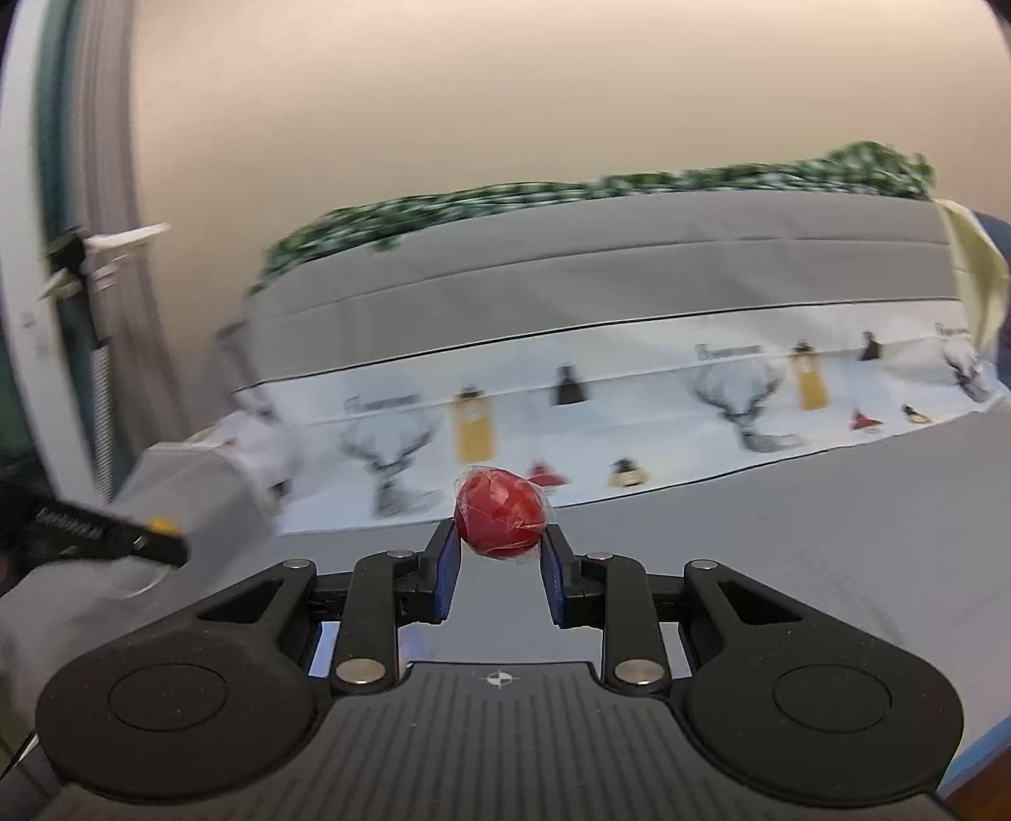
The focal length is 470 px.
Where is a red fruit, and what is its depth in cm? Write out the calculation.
Position in the image: (500, 517)
Edges: (456, 507), (545, 520)
Apparent size = √((545 − 456)² + (520 − 507)²) = 90 px
Real size ≈ 2.6 cm
Distance from the camera = focal length × real size ÷ apparent size = 470 × 2.6 ÷ 90 = 13.6 cm
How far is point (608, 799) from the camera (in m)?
0.036
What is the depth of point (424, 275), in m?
0.780
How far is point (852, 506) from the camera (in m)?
0.496
